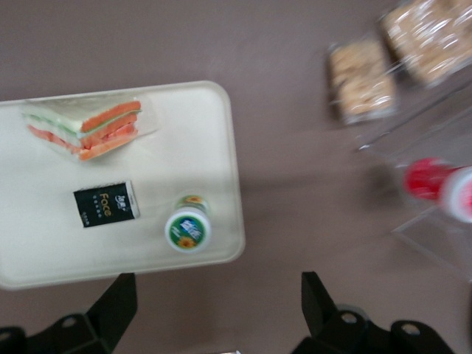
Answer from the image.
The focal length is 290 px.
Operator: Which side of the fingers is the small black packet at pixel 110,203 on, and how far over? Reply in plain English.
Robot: It comes to 164 mm left.
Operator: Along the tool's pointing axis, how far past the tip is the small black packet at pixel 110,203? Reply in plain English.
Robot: The small black packet at pixel 110,203 is 227 mm ahead.
